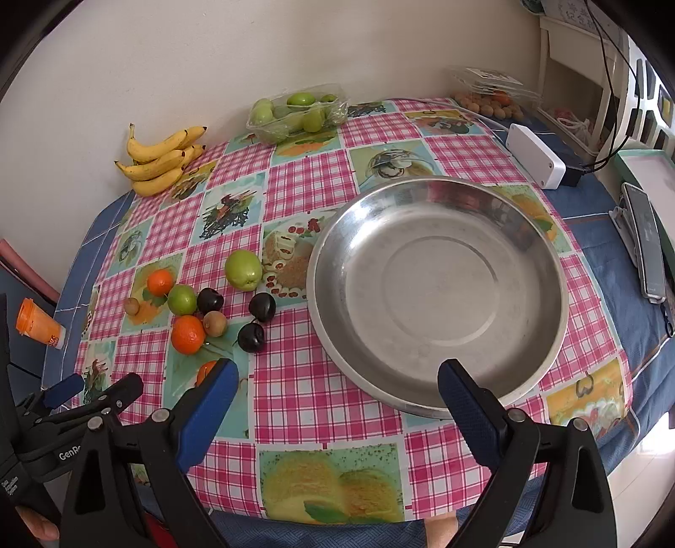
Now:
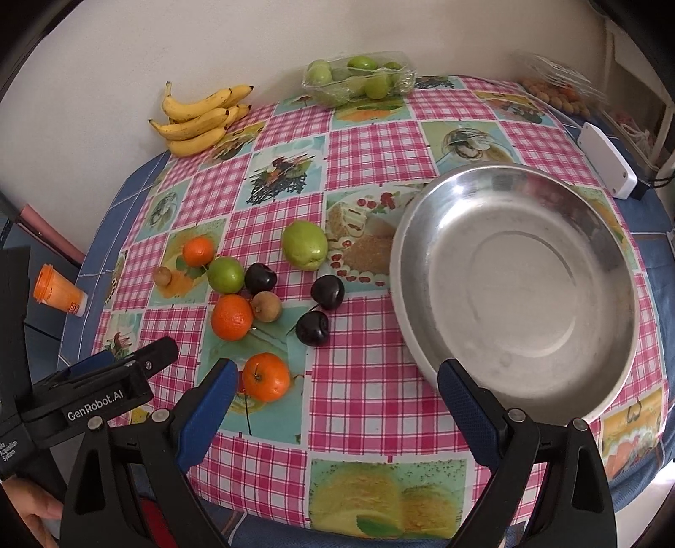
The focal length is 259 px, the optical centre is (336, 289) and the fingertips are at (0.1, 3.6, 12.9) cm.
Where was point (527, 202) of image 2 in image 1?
[443, 209]
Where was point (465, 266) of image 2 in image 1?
[379, 274]
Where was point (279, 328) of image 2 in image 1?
[226, 341]
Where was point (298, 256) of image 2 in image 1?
[235, 279]
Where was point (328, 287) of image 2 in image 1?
[261, 303]
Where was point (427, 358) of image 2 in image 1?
[343, 356]
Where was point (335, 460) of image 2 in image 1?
[279, 450]
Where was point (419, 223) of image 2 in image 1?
[333, 242]
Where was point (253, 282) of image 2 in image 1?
[204, 304]
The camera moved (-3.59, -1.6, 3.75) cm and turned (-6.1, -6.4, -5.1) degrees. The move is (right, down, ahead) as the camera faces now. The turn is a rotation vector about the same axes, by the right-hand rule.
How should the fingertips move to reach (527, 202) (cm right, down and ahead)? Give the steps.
Match in image 1: (443, 209)
Lens distortion: too large to triangulate
Depth by eye ≈ 19.0 cm
Right of the camera ≈ 18.6 cm
Down from the camera ≈ -8.5 cm
From the fingertips = (right, down, depth) − fingertips = (18.6, -8.5, 19.0) − (0.1, 3.6, 12.9) = (18.5, -12.1, 6.1) cm
Would closing now pinch that exact spot? no
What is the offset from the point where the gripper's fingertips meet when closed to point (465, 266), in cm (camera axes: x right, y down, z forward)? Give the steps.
Match in image 1: (379, 274)
Lens distortion: too large to triangulate
Depth by eye ≈ 19.2 cm
Right of the camera ≈ 10.5 cm
Down from the camera ≈ -1.9 cm
From the fingertips = (right, down, depth) − fingertips = (10.5, -1.9, 19.2) − (0.1, 3.6, 12.9) = (10.4, -5.5, 6.3) cm
Would closing now pinch that exact spot? no
